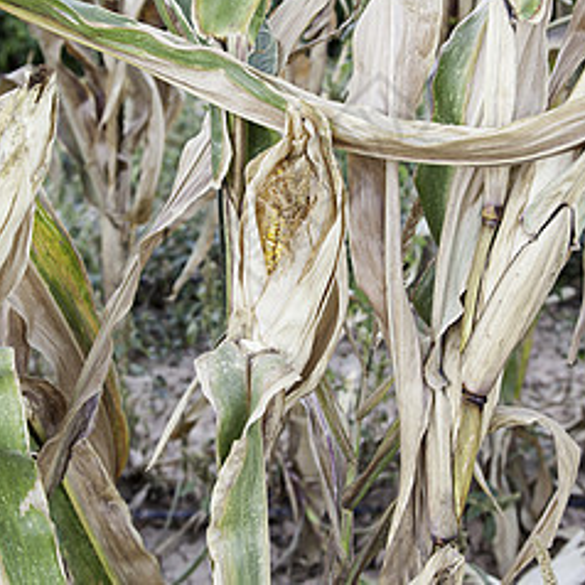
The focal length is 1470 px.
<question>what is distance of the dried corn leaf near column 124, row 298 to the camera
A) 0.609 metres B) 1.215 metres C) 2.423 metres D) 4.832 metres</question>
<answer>B</answer>
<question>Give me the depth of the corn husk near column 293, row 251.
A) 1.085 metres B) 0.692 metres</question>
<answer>A</answer>
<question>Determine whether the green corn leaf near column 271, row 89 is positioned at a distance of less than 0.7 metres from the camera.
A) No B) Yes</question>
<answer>A</answer>
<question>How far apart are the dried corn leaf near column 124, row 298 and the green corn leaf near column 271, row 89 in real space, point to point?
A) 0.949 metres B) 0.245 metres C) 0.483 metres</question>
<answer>B</answer>
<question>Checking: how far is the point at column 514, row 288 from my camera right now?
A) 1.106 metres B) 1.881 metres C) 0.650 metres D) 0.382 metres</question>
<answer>A</answer>
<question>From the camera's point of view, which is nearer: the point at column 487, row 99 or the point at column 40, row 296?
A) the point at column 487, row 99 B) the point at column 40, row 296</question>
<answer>A</answer>
